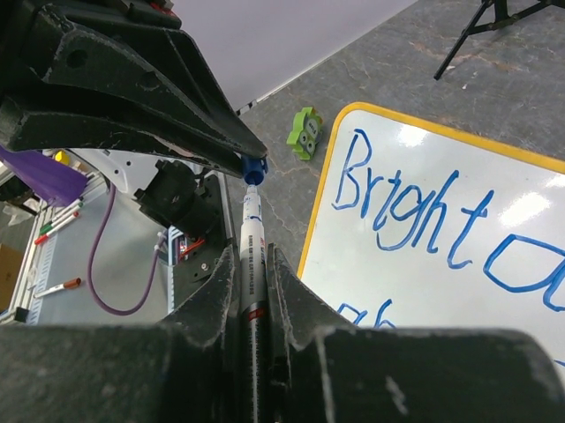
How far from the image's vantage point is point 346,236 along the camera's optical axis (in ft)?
1.066

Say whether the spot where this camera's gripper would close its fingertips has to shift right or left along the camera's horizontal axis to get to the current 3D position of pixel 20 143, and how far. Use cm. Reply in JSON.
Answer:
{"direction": "left", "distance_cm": 8.9}

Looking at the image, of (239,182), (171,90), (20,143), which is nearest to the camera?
(20,143)

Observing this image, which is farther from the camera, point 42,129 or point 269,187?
point 269,187

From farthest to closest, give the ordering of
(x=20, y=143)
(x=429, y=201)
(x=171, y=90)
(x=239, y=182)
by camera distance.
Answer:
(x=239, y=182) → (x=429, y=201) → (x=171, y=90) → (x=20, y=143)

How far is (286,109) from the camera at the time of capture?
2.238ft

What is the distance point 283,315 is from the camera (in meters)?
0.079

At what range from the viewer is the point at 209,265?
1.855ft

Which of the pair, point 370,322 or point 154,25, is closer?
point 154,25

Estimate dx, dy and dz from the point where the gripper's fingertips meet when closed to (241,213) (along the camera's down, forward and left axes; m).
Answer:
(-0.014, 0.452, 0.055)

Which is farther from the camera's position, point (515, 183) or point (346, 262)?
point (346, 262)

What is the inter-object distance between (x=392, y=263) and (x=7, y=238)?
3.465 metres

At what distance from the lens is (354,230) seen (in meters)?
0.318

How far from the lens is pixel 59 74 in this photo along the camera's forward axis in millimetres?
127

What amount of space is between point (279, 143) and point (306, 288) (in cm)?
56.3

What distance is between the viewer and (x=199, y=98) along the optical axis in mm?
192

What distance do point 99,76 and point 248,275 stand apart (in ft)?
0.319

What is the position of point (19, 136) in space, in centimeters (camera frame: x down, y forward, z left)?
(-2.8, 13.6, 9.8)

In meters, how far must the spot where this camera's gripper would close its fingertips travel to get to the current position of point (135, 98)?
0.084

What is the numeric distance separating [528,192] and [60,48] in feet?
0.763

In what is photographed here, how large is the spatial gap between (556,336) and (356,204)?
152 mm

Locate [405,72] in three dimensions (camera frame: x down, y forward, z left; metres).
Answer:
(-0.209, 0.583, -0.184)

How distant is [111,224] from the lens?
770 millimetres

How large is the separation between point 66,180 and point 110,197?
0.569 ft

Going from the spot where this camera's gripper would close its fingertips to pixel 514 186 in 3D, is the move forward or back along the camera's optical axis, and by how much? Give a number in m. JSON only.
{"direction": "forward", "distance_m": 0.072}

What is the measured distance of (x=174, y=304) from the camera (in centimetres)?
56.7

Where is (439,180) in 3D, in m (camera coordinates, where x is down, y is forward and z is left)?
(-0.021, 0.255, -0.102)
